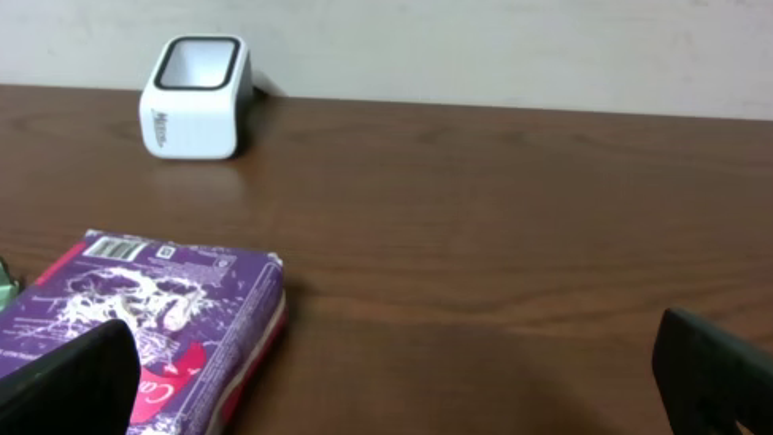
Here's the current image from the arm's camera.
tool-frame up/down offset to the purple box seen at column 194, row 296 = 88 mm down
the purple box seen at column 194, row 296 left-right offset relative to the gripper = 95 mm to the left
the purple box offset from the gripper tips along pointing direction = 133 mm
